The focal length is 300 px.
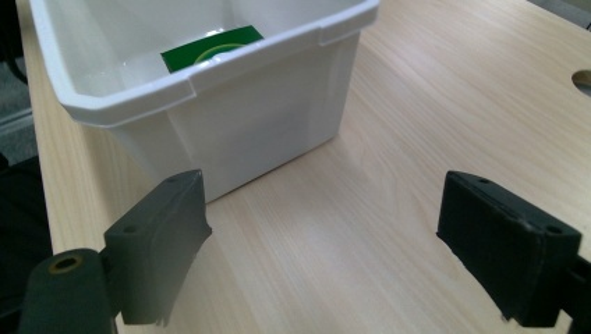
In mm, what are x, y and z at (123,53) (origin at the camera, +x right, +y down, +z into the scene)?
(-185, -122, 325)

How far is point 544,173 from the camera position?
0.247 meters

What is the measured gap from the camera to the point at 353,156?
0.864 feet

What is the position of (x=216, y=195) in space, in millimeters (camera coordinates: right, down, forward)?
(-61, 23, 238)

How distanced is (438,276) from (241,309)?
5.30 inches

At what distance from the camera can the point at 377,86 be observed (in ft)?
1.018

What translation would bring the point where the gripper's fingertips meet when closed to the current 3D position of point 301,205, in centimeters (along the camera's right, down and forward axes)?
(-0.3, 2.4, 12.7)

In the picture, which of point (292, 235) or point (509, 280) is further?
point (292, 235)

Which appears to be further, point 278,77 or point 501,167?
point 501,167

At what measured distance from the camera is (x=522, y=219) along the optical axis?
0.068 meters

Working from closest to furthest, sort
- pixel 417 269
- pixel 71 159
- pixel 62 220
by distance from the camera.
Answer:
pixel 417 269 → pixel 62 220 → pixel 71 159

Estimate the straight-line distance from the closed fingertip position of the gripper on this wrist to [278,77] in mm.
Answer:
86

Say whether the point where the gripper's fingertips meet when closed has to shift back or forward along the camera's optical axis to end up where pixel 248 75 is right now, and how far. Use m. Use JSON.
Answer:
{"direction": "forward", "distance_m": 0.048}

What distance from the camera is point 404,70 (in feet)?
1.060

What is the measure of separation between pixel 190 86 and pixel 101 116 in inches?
1.58

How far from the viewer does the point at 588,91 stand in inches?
11.92

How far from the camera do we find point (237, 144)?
0.202 meters

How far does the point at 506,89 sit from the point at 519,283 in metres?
0.303

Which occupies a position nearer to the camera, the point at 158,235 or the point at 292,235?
the point at 158,235

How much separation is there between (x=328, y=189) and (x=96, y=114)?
0.548 feet

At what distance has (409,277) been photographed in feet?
0.676

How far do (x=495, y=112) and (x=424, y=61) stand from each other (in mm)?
91

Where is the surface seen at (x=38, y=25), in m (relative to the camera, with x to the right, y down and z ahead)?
(-0.133, -0.073, 0.157)

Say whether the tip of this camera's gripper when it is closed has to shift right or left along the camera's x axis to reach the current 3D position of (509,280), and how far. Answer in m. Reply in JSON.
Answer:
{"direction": "right", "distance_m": 0.042}

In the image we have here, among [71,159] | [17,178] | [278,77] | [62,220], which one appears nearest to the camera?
[278,77]

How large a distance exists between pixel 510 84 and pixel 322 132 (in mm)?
210

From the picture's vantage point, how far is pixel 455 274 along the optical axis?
20.6 cm
